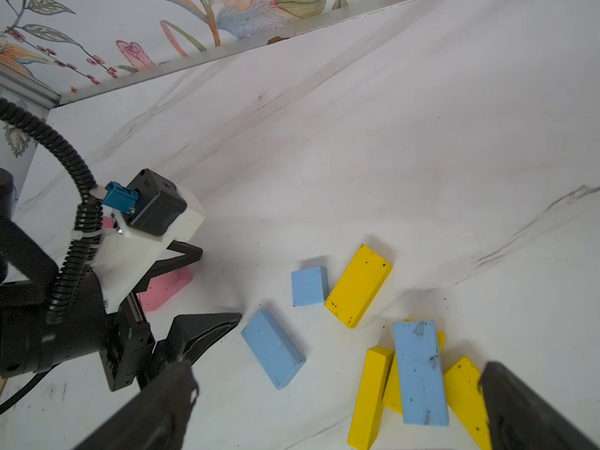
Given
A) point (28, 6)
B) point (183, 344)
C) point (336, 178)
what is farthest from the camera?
point (28, 6)

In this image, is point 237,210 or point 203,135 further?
point 203,135

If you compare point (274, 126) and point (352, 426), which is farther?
point (274, 126)

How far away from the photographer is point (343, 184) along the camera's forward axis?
0.293m

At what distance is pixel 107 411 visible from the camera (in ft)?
1.192

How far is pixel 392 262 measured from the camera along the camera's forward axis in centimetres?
25.2

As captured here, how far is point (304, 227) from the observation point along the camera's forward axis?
0.989 ft

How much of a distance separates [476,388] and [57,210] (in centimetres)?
61.0

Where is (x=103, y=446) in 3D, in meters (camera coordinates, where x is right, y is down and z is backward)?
(-0.042, 0.044, -0.070)

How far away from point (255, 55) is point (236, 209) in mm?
203

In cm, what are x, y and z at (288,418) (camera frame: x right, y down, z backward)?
(-0.8, 15.5, -26.4)

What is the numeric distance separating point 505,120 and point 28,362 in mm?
379

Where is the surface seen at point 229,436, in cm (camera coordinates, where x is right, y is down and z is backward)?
(-6.2, 18.0, -28.7)

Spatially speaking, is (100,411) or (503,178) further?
(100,411)

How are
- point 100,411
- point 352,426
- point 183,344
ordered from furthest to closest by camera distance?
point 100,411, point 183,344, point 352,426

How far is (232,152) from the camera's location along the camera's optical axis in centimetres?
37.4

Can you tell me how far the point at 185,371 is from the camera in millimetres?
99

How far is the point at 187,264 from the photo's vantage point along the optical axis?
1.100 feet

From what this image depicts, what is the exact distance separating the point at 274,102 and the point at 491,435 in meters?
0.353

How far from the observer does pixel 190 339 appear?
23.5 cm

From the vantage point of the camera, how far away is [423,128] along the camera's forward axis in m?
0.267

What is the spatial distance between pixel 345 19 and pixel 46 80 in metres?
0.608

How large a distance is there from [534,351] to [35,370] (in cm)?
32.9
